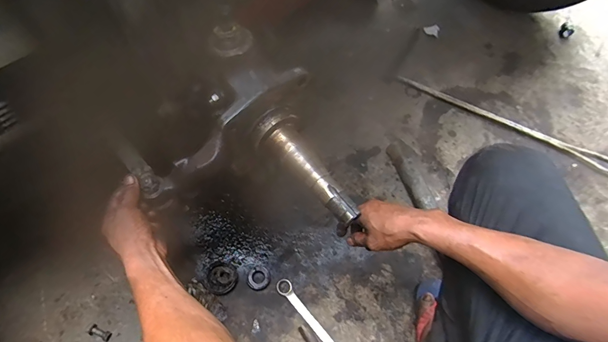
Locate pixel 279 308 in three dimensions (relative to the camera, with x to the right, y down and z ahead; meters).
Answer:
(-0.055, 0.299, 0.742)

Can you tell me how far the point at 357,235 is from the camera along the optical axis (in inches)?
22.29

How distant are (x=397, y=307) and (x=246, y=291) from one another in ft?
1.09

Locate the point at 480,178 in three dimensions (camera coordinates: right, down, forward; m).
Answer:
(0.242, 0.011, 0.503)

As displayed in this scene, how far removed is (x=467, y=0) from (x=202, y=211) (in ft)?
3.89

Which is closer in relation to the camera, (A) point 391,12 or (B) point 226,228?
(B) point 226,228

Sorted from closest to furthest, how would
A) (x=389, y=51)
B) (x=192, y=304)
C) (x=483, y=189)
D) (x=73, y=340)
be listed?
(x=192, y=304), (x=483, y=189), (x=73, y=340), (x=389, y=51)

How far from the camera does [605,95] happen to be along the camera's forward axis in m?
1.12

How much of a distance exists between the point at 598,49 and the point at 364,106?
0.81 m

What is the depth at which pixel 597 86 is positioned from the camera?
114.0cm

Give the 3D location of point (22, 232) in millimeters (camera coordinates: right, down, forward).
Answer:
(-732, 159, 836)

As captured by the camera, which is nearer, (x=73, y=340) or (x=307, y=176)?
(x=307, y=176)

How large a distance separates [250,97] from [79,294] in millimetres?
651

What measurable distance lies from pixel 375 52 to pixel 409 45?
124 mm

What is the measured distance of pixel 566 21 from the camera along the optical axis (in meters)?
1.24

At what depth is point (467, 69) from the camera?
1138mm

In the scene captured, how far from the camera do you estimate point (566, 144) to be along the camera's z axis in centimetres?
101.5

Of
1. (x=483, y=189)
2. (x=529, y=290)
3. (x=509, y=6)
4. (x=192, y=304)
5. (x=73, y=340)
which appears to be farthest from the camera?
(x=509, y=6)

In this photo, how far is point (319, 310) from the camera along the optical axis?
747mm

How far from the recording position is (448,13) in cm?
126.0

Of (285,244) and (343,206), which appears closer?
(343,206)

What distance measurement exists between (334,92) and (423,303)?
60.9 centimetres

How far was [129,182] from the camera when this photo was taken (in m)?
0.47
